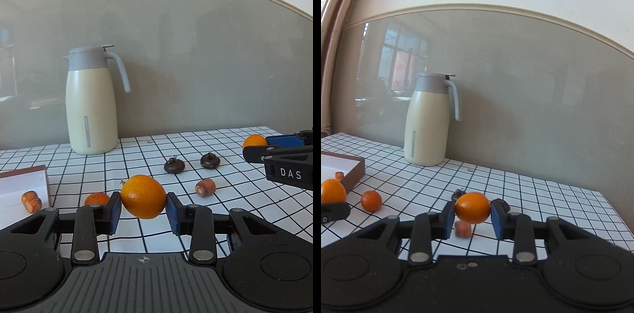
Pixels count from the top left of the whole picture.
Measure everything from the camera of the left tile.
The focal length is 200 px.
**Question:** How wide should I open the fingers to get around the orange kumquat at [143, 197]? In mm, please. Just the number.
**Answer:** 31

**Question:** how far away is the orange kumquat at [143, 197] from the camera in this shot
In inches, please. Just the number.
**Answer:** 5.3

